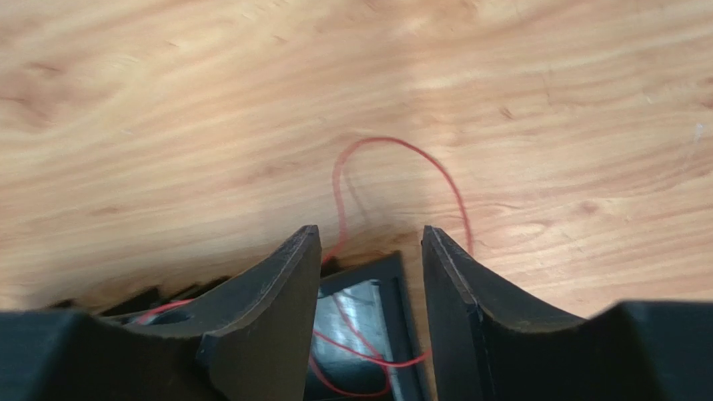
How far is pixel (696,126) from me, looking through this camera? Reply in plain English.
The distance from the camera to pixel (696,126) comes out to 26.1 cm.
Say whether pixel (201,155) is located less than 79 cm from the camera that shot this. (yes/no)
yes
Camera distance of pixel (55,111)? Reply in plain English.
The range from the camera to pixel (55,111) is 36.1 cm.
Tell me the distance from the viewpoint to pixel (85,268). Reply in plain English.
The camera depth at pixel (85,268) is 37.4 cm.
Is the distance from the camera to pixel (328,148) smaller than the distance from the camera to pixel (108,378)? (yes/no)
no
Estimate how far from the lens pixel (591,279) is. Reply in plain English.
The estimated depth of pixel (591,279) from the camera is 28.6 cm.
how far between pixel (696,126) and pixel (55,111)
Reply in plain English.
Straight-line distance, pixel (696,126) to pixel (55,111): 47.8 cm.
